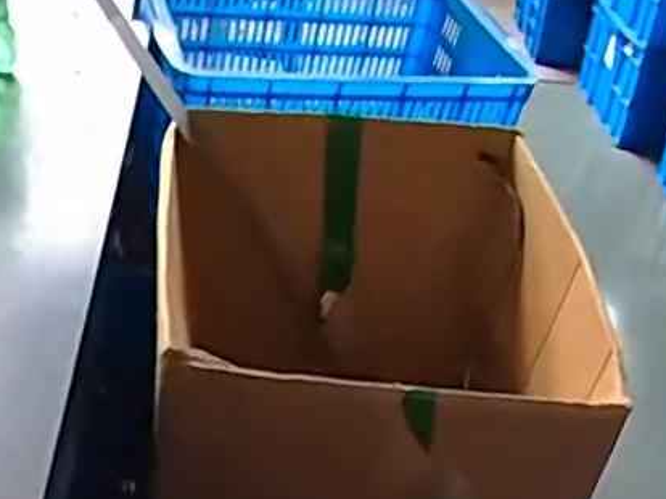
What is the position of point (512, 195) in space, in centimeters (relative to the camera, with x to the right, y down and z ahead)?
(24.2, -7.3, 124.4)

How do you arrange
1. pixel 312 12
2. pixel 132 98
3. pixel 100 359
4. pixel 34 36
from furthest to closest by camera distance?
1. pixel 312 12
2. pixel 34 36
3. pixel 100 359
4. pixel 132 98

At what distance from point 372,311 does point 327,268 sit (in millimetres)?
93

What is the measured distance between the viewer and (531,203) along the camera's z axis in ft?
4.051

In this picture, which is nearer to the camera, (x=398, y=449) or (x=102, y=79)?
(x=398, y=449)

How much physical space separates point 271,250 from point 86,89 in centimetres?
34.8

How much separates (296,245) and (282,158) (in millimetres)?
138

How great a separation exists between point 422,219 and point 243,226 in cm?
25.5

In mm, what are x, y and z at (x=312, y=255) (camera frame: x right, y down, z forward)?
(-30, 8, 1367)

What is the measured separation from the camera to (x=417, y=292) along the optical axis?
1.356 meters

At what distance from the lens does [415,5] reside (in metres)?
1.849

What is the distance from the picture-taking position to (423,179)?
1288 mm

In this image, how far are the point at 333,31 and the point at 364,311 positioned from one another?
0.719 meters

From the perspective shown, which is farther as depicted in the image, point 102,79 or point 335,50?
point 335,50

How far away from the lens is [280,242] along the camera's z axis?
1.341 m

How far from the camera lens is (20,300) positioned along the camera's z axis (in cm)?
93.6

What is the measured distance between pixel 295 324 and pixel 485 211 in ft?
1.079

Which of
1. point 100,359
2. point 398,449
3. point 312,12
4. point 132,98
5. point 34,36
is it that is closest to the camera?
point 398,449

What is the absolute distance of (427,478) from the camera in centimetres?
96.2

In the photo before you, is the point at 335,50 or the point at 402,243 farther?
the point at 335,50

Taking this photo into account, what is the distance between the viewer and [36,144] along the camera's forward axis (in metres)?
1.329

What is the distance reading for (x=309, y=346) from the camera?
138.7cm

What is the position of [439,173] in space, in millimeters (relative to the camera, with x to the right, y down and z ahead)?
(148, -106, 1275)
